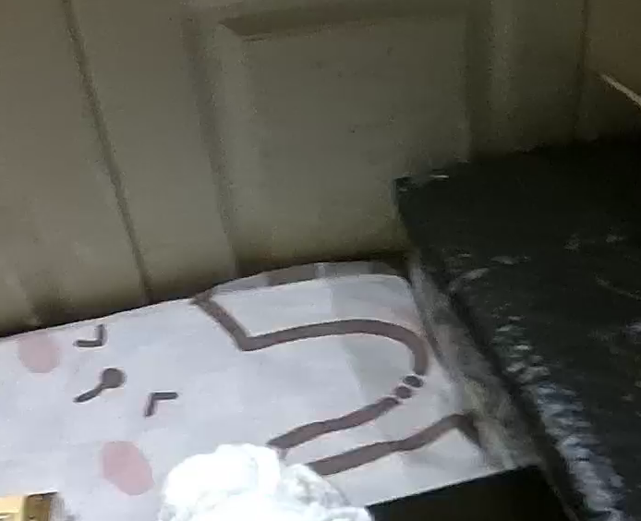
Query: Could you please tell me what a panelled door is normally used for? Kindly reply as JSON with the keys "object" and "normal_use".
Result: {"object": "panelled door", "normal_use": "closing off or giving access to a room or space"}
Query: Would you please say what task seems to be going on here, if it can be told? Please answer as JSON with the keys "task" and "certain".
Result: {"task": "unclear from this single photo; possibly handling the crumpled white item", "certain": false}
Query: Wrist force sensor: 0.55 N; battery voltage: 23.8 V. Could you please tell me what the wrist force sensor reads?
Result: The wrist force sensor reads 0.55 N.
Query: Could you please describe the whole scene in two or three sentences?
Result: The photo shows a dim corner with a pale panelled surface at the back and a dark, scuffed, block-like object on the right. A light cloth or mat with a simple cartoon face, pinkish cheeks and thick brown lines lies in front of the panelled surface. A crumpled white item is at the bottom, with part of a yellowish object in the lower left corner.
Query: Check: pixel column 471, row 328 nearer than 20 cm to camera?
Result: no
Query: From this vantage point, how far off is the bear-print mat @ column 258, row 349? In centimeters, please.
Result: 47.1
